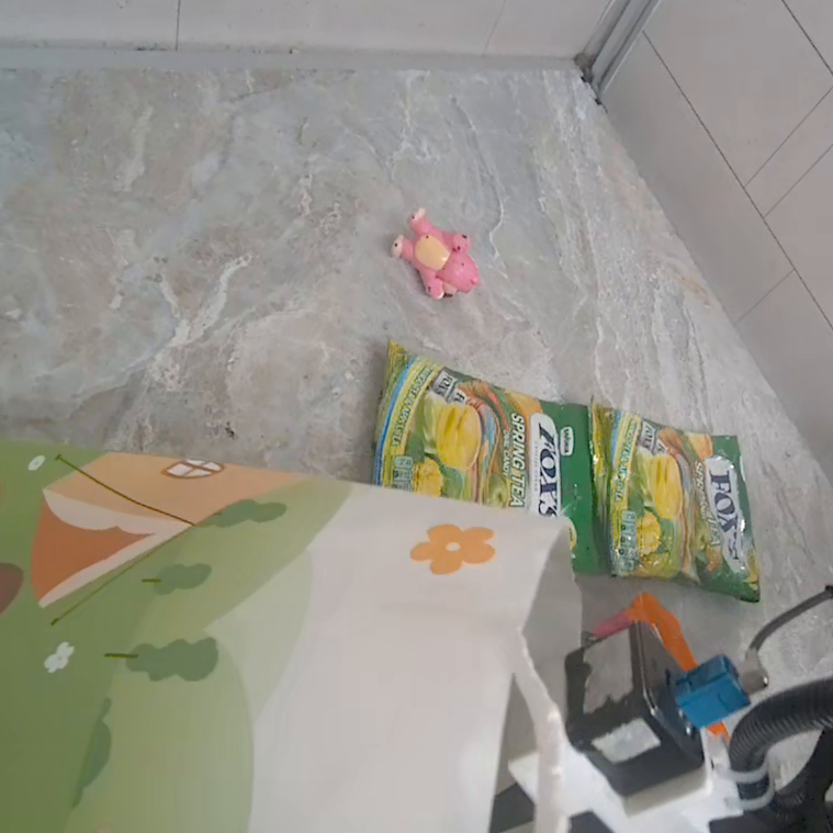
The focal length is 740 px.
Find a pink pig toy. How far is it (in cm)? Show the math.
Position in the image: (438, 252)
Opposite edges: (409, 220), (469, 288)
Size in the image = √((469 − 409)² + (288 − 220)²) = 91 px
Actual size ≈ 6.5 cm
Depth = focal length × actual size ÷ size in the image = 740 × 6.5 ÷ 91 = 52.9 cm
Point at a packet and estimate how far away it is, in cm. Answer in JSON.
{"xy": [490, 445], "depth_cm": 50.4}
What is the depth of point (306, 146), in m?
0.559
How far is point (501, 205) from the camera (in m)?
0.638
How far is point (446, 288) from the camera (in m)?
0.559
